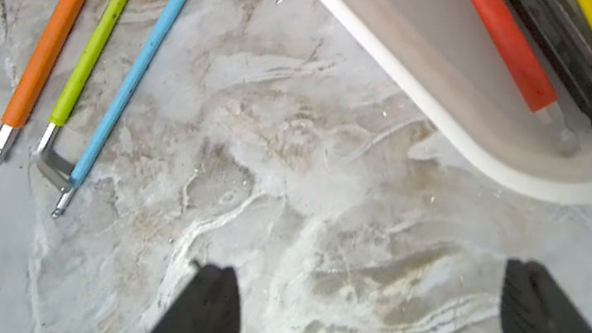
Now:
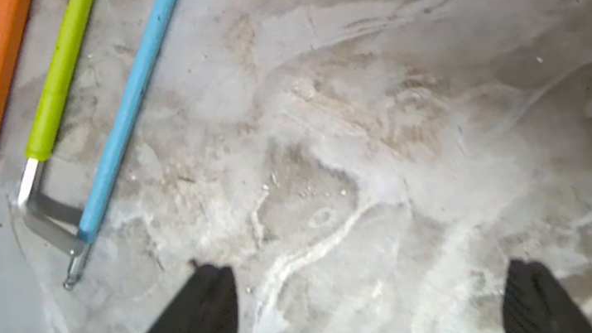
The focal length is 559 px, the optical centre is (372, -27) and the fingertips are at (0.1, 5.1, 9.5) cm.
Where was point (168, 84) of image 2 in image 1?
[149, 89]
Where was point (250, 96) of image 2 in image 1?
[198, 106]
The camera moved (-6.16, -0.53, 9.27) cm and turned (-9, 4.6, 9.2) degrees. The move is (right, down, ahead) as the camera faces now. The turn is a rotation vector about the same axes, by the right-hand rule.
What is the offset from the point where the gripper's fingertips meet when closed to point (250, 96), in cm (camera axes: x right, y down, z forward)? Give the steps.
In image 1: (198, 106)
Lens distortion: small
With the camera's turn undone = (198, 106) rotated by (9, -4.6, -9.2) degrees = (170, 48)
Shift in x = 170 - 250 = -80 px
Pixels from centre = 170 - 372 = -202 px
Depth = (focal length * move right - pixels from centre * move ahead) / shift = (559 * (-6.16) - (-202) * 9.27) / (-80) = (-3443.44 - (-1872.54)) / (-80) = -1570.9 / (-80) = 19.6 cm
Right of the camera ~ -4.3 cm
Down from the camera ~ 4.0 cm
Offset = (right, down, depth) - fingertips = (-4.3, 4.0, 19.6) - (0.1, 5.1, 9.5) = (-4.4, -1.1, 10.1) cm
Between the fingers? no
